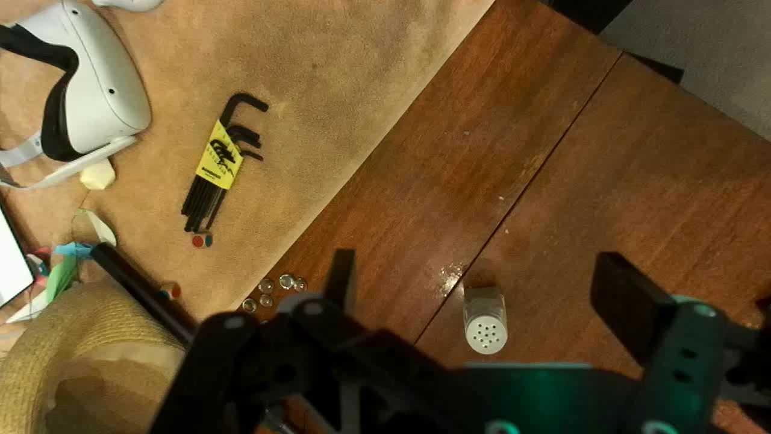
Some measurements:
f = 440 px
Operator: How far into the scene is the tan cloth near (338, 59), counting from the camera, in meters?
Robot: The camera is 0.530 meters from the tan cloth near (338, 59).
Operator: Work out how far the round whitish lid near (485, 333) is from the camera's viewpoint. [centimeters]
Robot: 44.0 centimeters, roughly.
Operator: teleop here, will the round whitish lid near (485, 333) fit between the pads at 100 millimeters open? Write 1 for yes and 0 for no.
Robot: 1
